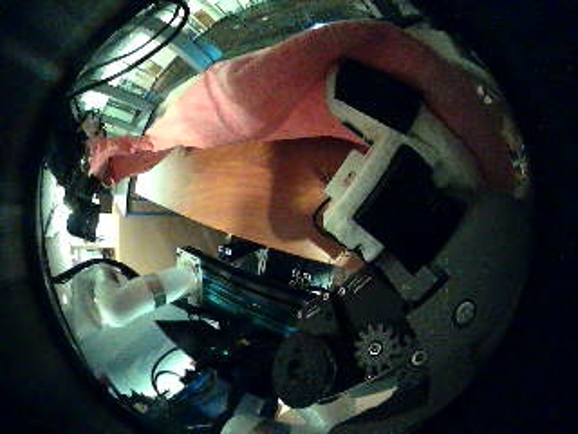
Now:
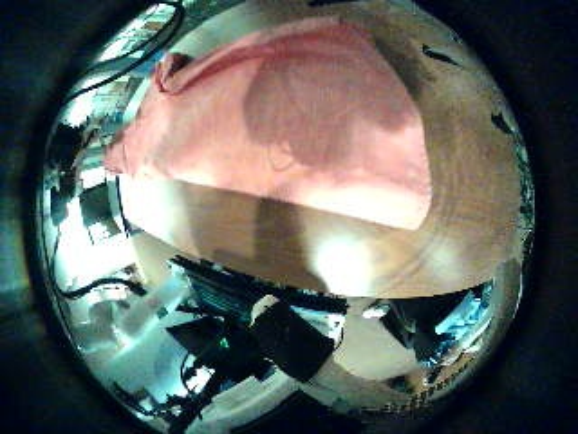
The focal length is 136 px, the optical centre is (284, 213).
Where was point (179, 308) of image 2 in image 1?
[177, 303]
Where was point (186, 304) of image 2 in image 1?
[186, 300]
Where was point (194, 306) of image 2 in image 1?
[193, 304]
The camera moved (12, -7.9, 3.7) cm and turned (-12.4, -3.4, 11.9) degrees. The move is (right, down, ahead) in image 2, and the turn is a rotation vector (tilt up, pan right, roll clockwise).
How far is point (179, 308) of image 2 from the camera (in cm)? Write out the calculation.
Match in image 1: (177, 303)
Lens distortion: too large to triangulate
Depth by eye ≈ 36.4 cm
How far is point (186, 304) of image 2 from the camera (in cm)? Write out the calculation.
Match in image 1: (186, 300)
Lens distortion: too large to triangulate
Depth by eye ≈ 39.5 cm
